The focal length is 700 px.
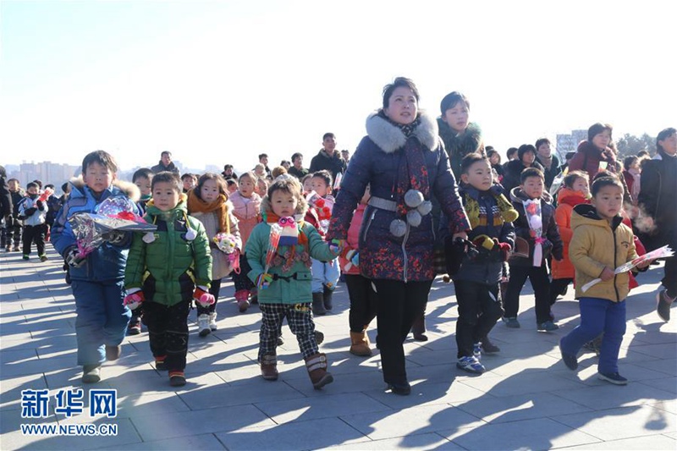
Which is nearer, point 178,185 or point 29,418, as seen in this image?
point 29,418

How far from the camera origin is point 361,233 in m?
5.08

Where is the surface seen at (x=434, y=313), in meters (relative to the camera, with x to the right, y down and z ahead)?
(1.12, 1.03, 8.16)

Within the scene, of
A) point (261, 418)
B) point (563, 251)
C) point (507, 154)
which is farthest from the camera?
point (507, 154)

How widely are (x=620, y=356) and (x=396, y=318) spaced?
2.30 metres

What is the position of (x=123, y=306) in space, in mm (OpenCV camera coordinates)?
(-1713, 646, 5547)

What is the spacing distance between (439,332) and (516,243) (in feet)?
4.68

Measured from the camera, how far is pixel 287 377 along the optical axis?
17.6 ft

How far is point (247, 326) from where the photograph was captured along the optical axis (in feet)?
24.6

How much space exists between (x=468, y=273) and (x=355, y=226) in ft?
3.26

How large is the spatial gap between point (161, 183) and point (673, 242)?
5.40 meters

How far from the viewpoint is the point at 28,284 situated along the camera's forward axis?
11.9 metres

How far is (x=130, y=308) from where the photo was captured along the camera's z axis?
5.14m

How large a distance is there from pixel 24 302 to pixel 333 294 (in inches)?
169

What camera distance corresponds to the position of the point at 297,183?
571cm

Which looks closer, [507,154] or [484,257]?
[484,257]

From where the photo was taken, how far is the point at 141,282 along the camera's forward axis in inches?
207

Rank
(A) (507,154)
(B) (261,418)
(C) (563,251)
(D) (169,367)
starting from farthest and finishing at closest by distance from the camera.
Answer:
(A) (507,154) → (C) (563,251) → (D) (169,367) → (B) (261,418)

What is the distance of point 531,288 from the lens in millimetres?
10094

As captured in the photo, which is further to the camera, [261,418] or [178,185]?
[178,185]

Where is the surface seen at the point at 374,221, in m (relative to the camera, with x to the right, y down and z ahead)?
(0.26, -0.03, 5.01)

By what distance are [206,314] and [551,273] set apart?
3774mm

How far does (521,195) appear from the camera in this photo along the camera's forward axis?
7.00 metres
